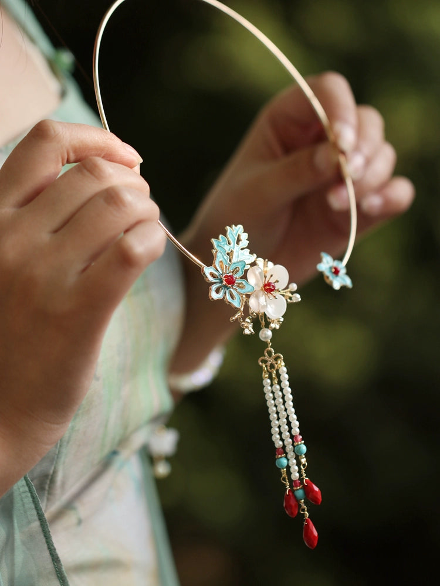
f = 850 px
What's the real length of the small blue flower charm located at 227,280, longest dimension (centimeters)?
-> 2.1 cm
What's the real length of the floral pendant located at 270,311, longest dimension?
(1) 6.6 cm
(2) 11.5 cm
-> 2
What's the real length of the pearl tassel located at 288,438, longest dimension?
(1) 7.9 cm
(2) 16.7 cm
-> 1
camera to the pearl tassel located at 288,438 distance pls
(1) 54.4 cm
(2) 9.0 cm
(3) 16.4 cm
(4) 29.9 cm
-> 4
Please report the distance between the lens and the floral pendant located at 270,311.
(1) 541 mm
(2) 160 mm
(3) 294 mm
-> 3
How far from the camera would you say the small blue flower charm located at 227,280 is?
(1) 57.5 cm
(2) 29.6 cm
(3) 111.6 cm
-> 2
